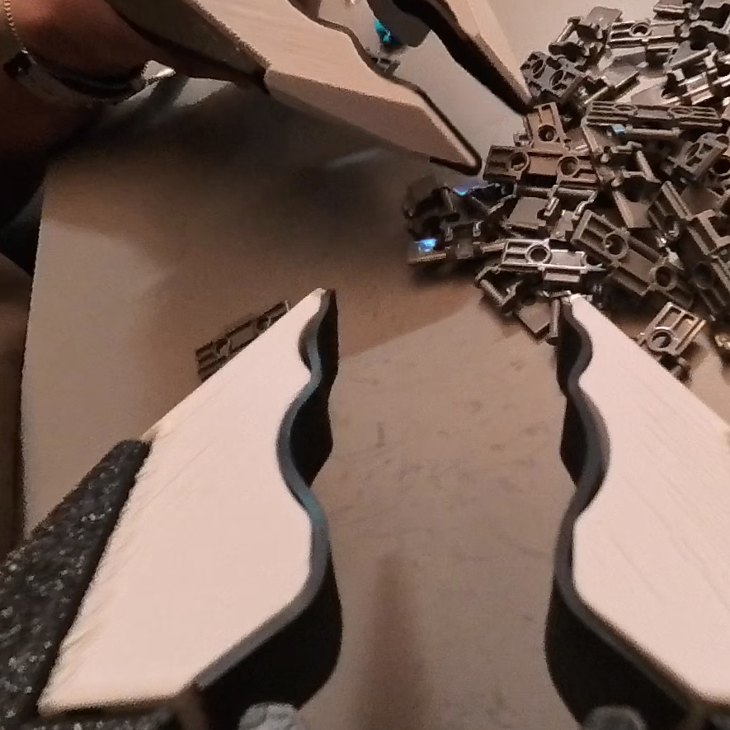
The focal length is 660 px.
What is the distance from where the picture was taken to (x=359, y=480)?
193 mm

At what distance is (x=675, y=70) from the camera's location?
188 millimetres

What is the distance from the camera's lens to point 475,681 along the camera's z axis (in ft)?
0.502

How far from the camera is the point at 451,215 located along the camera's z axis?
217 mm

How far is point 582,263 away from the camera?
17.8cm

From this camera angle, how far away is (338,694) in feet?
0.548

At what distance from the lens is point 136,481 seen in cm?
9.1
